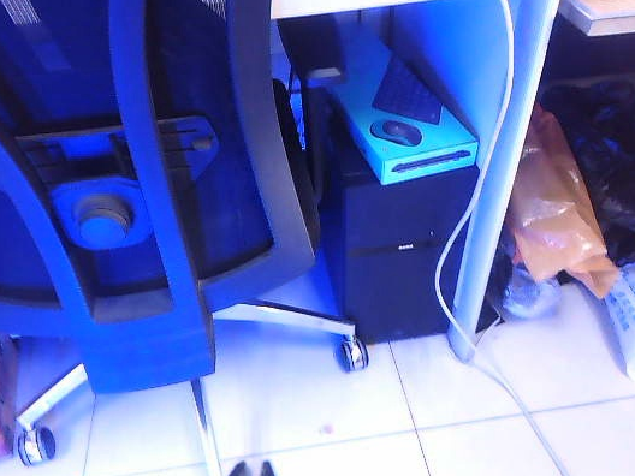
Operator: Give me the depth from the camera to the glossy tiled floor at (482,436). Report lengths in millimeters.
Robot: 967
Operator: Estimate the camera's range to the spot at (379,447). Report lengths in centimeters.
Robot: 95.8
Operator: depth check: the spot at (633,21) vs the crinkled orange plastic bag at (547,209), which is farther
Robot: crinkled orange plastic bag at (547,209)
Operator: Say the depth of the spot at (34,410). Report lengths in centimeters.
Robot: 91.5
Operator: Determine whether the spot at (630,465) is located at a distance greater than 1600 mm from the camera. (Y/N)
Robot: N
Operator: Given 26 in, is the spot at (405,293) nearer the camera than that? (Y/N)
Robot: N
